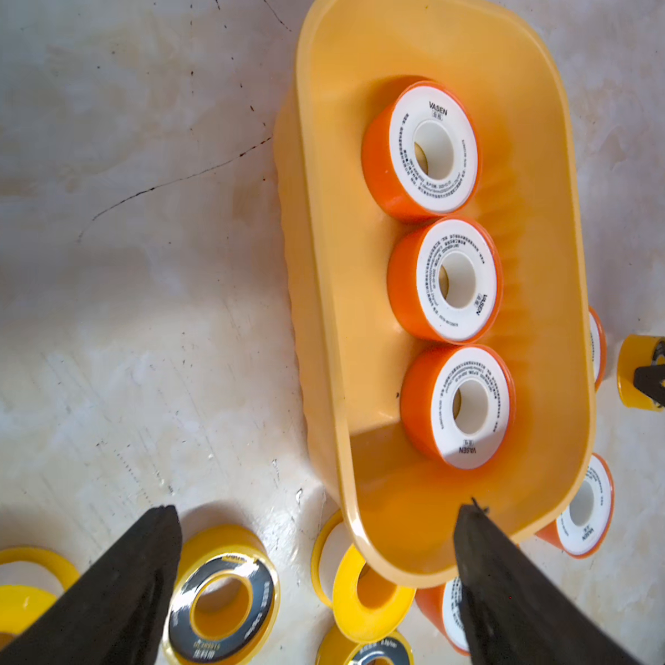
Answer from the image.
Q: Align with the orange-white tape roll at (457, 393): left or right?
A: right
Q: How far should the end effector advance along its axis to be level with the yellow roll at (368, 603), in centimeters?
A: 4.9 centimeters
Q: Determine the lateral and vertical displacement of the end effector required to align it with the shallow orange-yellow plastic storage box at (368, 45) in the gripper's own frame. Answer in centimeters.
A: 3.0 centimeters right, then 11.9 centimeters up
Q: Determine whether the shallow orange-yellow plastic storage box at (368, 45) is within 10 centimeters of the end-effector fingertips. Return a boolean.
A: false
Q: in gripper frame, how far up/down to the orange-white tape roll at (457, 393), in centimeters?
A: 5.3 centimeters down
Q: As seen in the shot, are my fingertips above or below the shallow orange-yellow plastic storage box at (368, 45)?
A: below
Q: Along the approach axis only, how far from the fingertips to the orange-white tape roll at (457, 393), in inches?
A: 4.9 inches
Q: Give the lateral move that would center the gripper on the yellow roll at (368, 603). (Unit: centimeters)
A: 3.2 centimeters right
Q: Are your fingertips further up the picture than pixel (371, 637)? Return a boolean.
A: true
